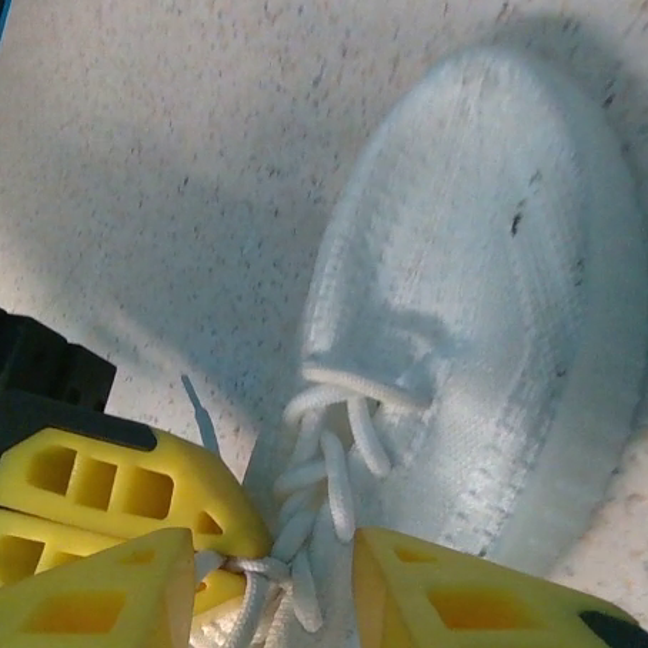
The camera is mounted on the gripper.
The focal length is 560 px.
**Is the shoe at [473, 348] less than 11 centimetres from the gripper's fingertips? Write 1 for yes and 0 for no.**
1

